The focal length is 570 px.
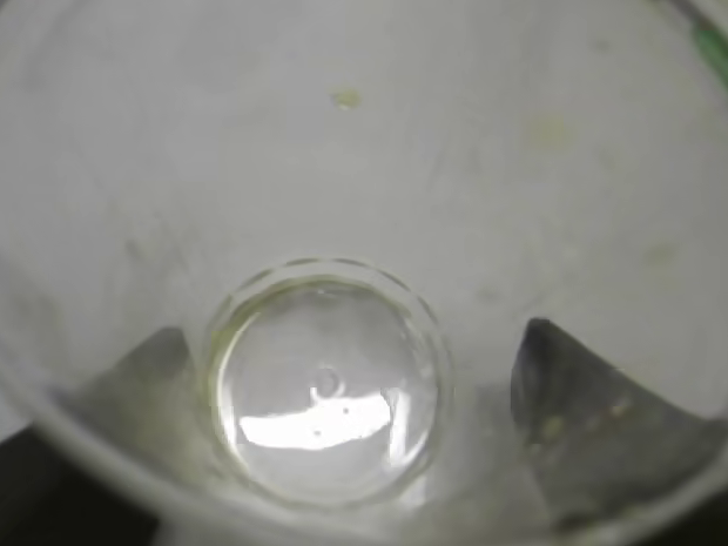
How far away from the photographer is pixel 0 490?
0.066 metres

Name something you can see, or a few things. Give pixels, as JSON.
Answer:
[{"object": "cup", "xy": [327, 391]}]

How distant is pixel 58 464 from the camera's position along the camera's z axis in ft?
0.237

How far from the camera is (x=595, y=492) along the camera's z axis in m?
0.095

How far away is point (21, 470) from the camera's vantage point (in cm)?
7.0

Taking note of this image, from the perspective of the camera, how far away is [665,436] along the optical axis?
0.082 meters

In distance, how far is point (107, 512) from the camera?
83mm
